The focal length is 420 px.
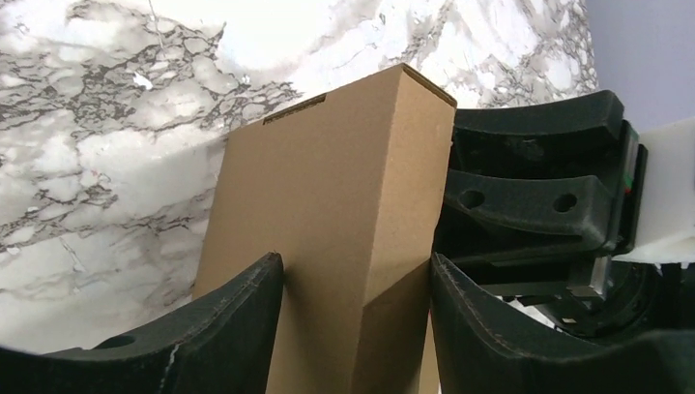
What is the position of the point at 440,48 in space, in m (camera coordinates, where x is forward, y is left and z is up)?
(0.365, -0.081, 0.129)

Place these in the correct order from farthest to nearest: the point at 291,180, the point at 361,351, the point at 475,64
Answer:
1. the point at 475,64
2. the point at 291,180
3. the point at 361,351

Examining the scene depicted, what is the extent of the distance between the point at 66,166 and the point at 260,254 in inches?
3.71

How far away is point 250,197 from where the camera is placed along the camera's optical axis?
0.192 m

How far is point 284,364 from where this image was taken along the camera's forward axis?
14.3 cm

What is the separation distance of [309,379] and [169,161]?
5.36 inches

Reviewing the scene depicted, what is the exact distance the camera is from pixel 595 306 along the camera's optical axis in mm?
175

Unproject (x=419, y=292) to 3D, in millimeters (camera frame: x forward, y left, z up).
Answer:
(135, -23, -31)

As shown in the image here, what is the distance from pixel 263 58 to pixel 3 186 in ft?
0.460

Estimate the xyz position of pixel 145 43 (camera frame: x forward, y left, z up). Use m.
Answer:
(0.211, 0.098, 0.075)

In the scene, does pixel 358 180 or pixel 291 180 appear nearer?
pixel 358 180

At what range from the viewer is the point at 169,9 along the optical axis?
0.219 m

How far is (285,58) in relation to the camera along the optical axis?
0.859 ft

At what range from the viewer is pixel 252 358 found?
0.110 meters

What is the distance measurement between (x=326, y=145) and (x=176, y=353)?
0.100 meters

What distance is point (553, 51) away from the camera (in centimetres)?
52.0

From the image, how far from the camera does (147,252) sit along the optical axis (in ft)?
0.675

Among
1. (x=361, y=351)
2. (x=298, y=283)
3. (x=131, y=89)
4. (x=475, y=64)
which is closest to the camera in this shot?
(x=361, y=351)

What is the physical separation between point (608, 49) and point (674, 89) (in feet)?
0.360

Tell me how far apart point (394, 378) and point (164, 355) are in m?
0.081

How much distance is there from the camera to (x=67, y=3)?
19.1 cm

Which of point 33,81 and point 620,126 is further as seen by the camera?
point 33,81

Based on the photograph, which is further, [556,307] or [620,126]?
[556,307]
